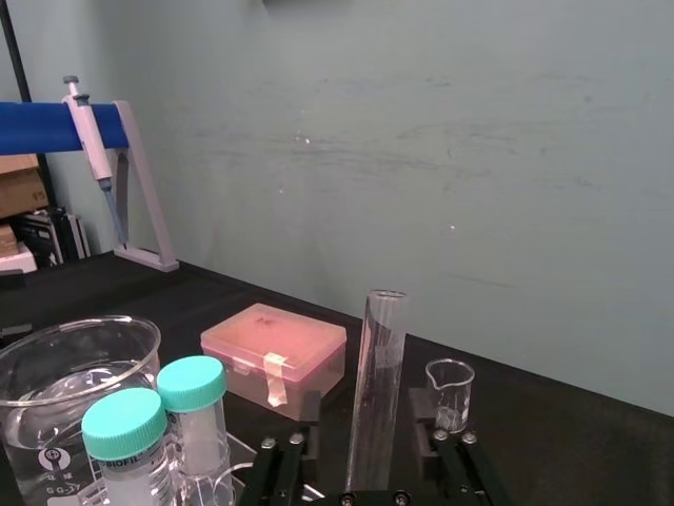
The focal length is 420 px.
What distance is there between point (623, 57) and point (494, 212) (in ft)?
0.86

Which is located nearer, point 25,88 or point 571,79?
point 571,79

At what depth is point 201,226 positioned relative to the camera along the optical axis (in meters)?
1.16

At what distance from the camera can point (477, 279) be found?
728mm

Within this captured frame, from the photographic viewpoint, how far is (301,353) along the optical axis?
36.2 cm

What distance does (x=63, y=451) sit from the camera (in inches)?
8.60

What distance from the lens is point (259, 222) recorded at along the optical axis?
1.02m

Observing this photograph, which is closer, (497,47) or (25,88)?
(497,47)

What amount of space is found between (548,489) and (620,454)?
7.6 centimetres

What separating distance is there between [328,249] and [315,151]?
21.0 cm

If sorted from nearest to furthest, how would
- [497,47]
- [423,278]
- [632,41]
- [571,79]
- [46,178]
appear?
[632,41]
[571,79]
[497,47]
[423,278]
[46,178]

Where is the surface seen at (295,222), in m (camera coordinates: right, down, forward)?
(-0.104, -0.084, 0.947)

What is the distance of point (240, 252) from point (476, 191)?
644 mm

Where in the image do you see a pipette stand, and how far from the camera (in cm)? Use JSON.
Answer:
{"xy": [143, 179], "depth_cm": 67.6}

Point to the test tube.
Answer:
(376,390)

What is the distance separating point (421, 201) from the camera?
29.43 inches

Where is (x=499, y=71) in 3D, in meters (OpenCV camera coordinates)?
(0.236, -0.280, 0.612)

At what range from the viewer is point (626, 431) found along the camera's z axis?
13.47 inches

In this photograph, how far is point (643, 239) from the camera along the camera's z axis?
56.7cm
